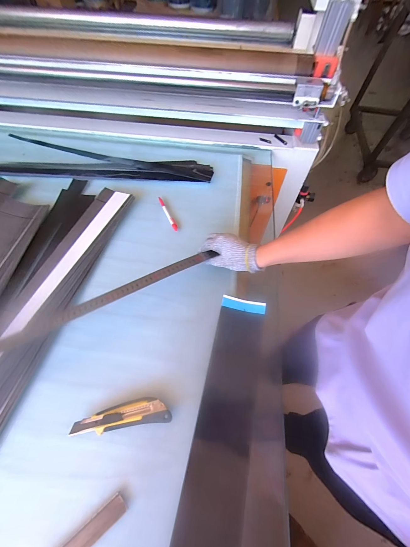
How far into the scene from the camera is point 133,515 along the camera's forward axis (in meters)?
0.359

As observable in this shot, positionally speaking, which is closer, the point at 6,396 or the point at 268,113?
the point at 6,396

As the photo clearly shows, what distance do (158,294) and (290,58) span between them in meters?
0.784

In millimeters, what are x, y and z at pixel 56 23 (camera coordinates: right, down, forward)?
(-684, -1148, 1089)

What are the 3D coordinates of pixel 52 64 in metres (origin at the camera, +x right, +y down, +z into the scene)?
(-0.481, -0.657, 0.745)

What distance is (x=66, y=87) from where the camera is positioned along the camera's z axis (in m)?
0.787

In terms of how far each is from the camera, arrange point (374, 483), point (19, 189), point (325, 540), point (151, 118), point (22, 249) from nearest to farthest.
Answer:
point (374, 483), point (22, 249), point (19, 189), point (151, 118), point (325, 540)

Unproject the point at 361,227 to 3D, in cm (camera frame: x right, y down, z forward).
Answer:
(23.5, -6.9, 35.5)

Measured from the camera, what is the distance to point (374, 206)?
340mm

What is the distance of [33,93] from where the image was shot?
82.8cm

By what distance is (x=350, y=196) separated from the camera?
7.435 ft

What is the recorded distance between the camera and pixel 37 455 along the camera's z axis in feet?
1.342

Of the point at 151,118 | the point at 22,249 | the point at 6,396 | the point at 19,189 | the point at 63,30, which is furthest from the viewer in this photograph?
the point at 63,30

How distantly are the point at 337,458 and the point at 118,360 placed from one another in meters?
0.400

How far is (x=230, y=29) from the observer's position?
1060 millimetres

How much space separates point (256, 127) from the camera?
2.740ft

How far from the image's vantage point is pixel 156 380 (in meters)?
0.453

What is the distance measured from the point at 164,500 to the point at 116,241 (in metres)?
0.528

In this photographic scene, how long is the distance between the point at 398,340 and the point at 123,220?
2.047ft

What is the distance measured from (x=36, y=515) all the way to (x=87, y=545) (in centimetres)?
11.4

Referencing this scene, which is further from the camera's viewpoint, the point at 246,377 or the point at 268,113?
the point at 246,377

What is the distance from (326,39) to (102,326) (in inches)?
39.70

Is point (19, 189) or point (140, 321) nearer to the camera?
point (140, 321)
